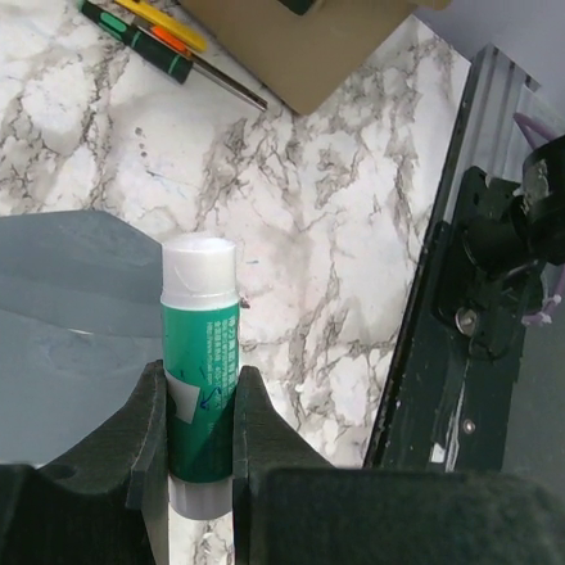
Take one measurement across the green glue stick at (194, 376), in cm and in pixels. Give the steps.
True span: about 1.7 cm
Opposite edges: (167, 376), (236, 376)
Apparent span = 236 - 167 = 69 px
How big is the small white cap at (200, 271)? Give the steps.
True span: about 1.7 cm
Opposite edges: (200, 234), (200, 308)
Apparent span = 308 - 234 = 74 px
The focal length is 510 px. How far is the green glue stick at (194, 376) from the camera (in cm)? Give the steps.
Depth = focal length * true span / apparent span = 510 * 1.7 / 69 = 12.6 cm
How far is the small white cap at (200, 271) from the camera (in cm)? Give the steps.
Depth = focal length * true span / apparent span = 510 * 1.7 / 74 = 11.7 cm
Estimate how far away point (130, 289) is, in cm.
34.7
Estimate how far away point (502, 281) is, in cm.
50.0
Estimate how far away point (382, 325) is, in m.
0.438
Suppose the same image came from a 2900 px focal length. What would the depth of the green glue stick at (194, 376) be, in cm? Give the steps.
Depth = focal length * true span / apparent span = 2900 * 1.7 / 69 = 71.4 cm
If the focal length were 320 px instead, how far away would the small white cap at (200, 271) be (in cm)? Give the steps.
Depth = focal length * true span / apparent span = 320 * 1.7 / 74 = 7.4 cm
